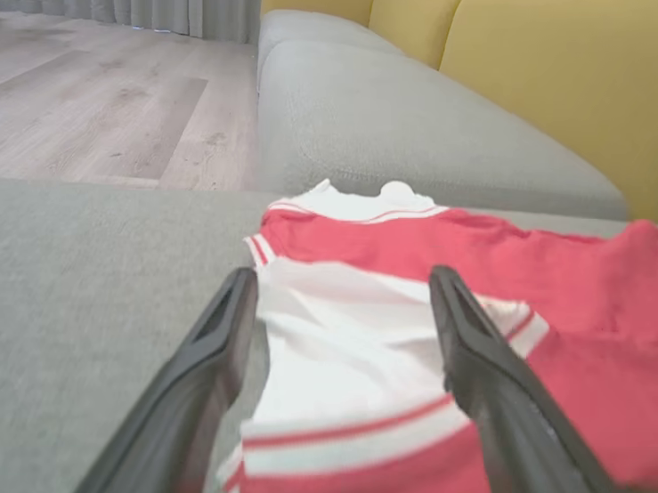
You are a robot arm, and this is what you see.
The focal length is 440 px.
The spot at column 74, row 20 to the spot at column 60, row 168, how far (mm)?
2528
Distance of the spot at column 517, row 113 from the lens (mm)?
1051
Camera-to-spot at column 60, row 168 range (mm)?
1143
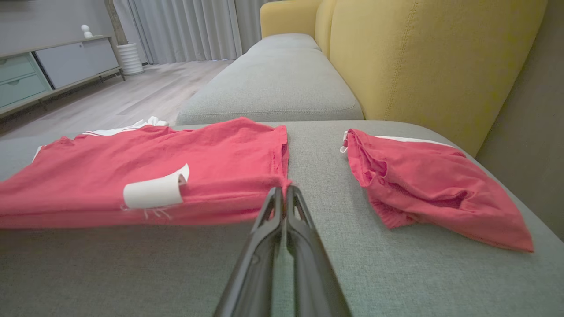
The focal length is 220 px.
The spot at column 429, row 174 to the spot at column 73, row 64, how far (mm)?
2957
Distance of the spot at column 150, row 59 from the lens (mm)?
3463
Camera-to-spot at column 90, row 69 range (mm)?
2168
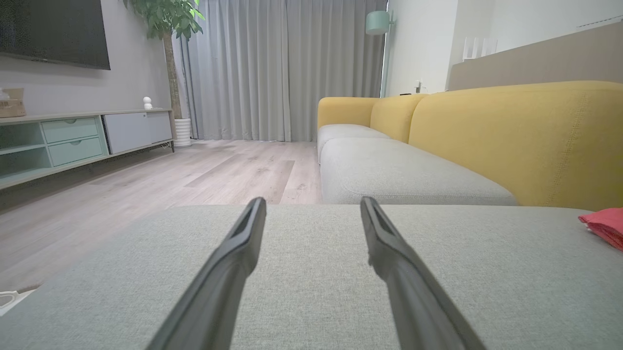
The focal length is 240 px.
The spot at column 152, row 43 to the spot at column 83, row 45, how far (mm)?
1114
Distance of the spot at column 78, row 301 from the lens (mm)?
247
Camera-to-spot at column 468, row 82 range (mm)?
1525
